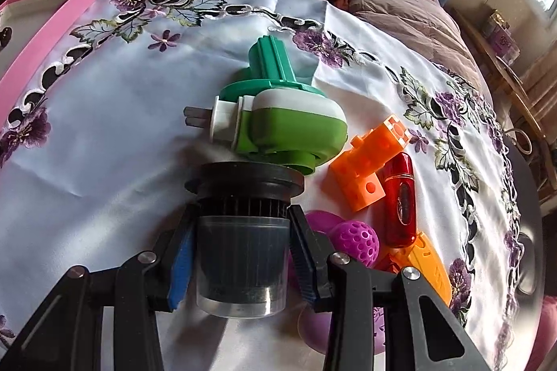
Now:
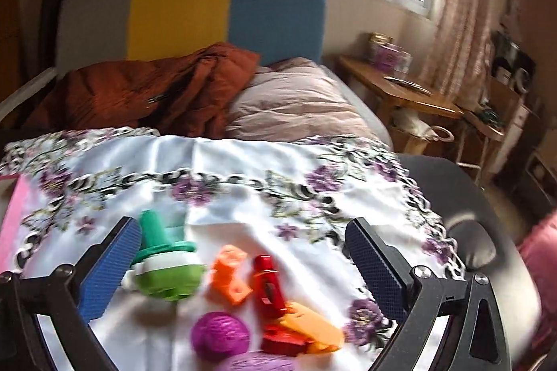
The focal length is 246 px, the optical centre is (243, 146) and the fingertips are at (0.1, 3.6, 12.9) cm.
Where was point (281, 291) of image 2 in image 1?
[415, 211]
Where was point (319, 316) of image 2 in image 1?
[441, 262]
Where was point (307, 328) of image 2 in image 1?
[429, 273]
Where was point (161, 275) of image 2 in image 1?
[289, 121]
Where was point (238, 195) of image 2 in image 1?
[373, 73]
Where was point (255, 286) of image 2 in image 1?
[390, 192]
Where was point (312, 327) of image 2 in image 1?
[434, 274]
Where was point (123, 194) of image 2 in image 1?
[228, 19]
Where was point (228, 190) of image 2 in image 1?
[364, 64]
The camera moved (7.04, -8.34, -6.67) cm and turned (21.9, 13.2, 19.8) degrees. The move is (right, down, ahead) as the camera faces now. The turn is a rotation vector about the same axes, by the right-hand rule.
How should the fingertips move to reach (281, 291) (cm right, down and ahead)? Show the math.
Same point in image 1: (415, 211)
Lens distortion: too large to triangulate
Estimated depth ~ 21.2 cm
Right of the camera ~ 3.8 cm
Down from the camera ~ 14.4 cm
From the fingertips = (right, down, depth) - fingertips = (3.8, 14.4, 21.2) - (0.1, 3.6, 12.9) = (3.7, 10.8, 8.3) cm
Between the fingers? no
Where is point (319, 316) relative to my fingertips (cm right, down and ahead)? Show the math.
Same point in image 1: (441, 262)
Lens distortion: too large to triangulate
Estimated depth ~ 18.6 cm
Right of the camera ~ 7.3 cm
Down from the camera ~ 16.3 cm
From the fingertips = (right, down, depth) - fingertips = (7.3, 16.3, 18.6) - (0.1, 3.6, 12.9) = (7.2, 12.7, 5.7) cm
Between the fingers? no
